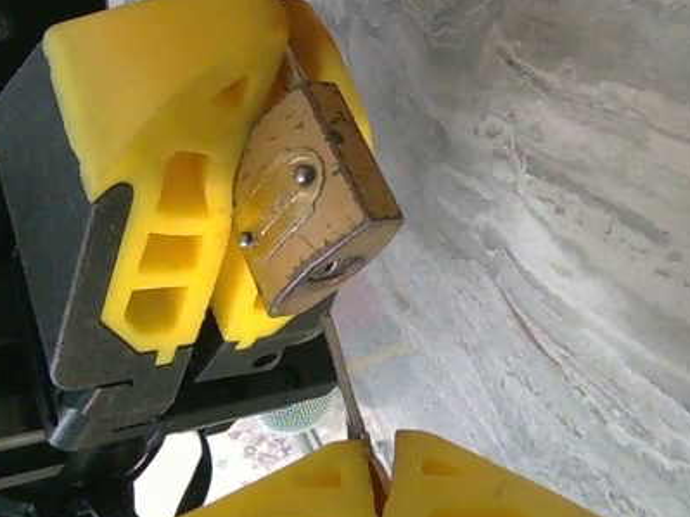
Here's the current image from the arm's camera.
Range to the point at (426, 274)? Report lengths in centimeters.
That's 20.7 centimeters.
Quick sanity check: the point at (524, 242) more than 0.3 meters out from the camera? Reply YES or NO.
NO
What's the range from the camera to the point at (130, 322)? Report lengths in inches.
I'd estimate 4.6 inches.
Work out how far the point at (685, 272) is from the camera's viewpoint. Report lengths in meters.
I'd say 0.096 meters.
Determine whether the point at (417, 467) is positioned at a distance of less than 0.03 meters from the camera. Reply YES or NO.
NO
